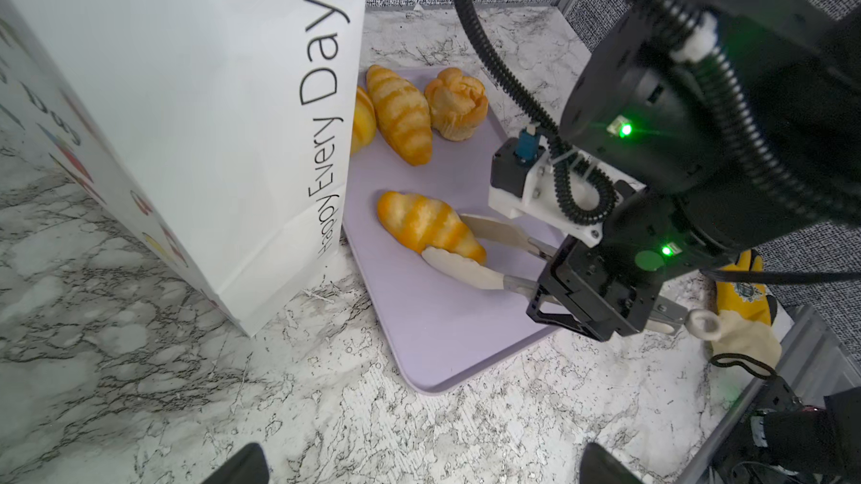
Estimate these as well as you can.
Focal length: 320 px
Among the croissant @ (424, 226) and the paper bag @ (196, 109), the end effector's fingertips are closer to the paper bag.
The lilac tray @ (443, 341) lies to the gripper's right.
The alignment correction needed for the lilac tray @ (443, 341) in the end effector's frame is 0.027 meters right and 0.115 meters down.
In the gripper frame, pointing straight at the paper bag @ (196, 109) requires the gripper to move up.
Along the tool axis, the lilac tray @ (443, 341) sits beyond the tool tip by 0.206 meters.
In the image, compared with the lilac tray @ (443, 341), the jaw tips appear lower.
